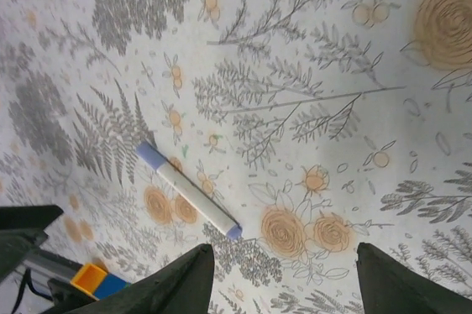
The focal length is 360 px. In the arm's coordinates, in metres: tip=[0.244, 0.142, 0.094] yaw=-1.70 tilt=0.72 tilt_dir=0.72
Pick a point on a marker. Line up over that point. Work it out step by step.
Marker: at (155, 159)
Going straight down, the gripper lands at: (369, 183)
Error right in the image ≈ -0.192 m
Error up in the image ≈ -0.014 m (measured in the arm's xy plane; from this camera angle, the point appears above the landing spot)
Image right, in the arm's axes = (cos(yaw), sin(yaw)) = (cos(-1.70), sin(-1.70)) = (-0.129, -0.992)
Image up, in the arm's axes = (-sin(yaw), cos(yaw)) = (0.992, -0.129)
Move = error right × image right + error up × image up = -0.192 × (-0.129, -0.992) + (-0.014) × (0.992, -0.129) = (0.011, 0.192) m
Target = tip + move = (0.244, 0.142) + (0.011, 0.192) = (0.255, 0.334) m
Distance to move = √(0.011² + 0.192²) = 0.192 m
Lined up before moving (within 0.02 m)? 0.192 ≥ 0.02, so no
